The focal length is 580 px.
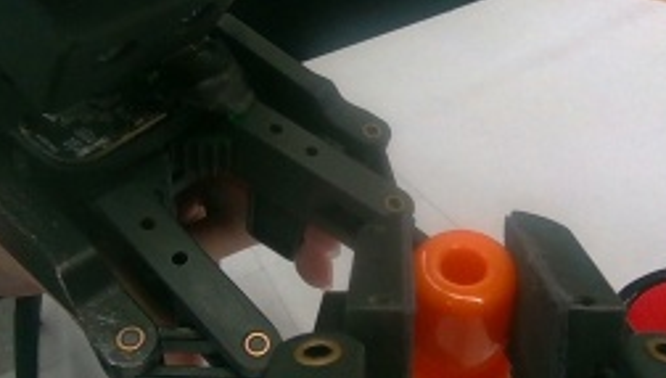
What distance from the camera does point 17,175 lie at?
4.67 inches

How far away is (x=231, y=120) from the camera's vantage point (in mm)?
138

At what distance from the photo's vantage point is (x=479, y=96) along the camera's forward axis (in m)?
0.386

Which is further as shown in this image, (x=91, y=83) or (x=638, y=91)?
(x=638, y=91)

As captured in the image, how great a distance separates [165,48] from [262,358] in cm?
6.6

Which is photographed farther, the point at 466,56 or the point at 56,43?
the point at 466,56

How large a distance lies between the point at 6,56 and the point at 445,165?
0.250 metres

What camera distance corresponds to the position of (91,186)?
123mm

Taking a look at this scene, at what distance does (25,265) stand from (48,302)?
20.8 centimetres

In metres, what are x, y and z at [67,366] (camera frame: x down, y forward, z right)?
(0.079, 0.265, -0.116)

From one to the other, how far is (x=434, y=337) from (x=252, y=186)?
0.249ft

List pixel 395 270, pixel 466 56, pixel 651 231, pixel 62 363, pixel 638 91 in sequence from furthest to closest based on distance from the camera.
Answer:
pixel 466 56 > pixel 638 91 > pixel 62 363 > pixel 651 231 > pixel 395 270

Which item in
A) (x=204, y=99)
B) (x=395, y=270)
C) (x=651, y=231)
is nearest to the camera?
(x=395, y=270)

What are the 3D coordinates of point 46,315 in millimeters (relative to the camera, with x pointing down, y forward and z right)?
(63, 298, -139)

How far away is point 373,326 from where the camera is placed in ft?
0.232

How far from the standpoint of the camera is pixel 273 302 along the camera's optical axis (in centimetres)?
26.7

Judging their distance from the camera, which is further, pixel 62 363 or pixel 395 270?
pixel 62 363

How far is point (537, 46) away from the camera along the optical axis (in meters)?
0.431

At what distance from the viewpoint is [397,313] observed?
7.0cm

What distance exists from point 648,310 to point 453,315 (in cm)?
14.6

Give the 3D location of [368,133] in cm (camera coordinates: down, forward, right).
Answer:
(-1.4, 14.7, 1.0)

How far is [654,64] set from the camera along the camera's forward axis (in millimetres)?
367

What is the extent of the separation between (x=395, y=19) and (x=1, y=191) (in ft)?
1.904
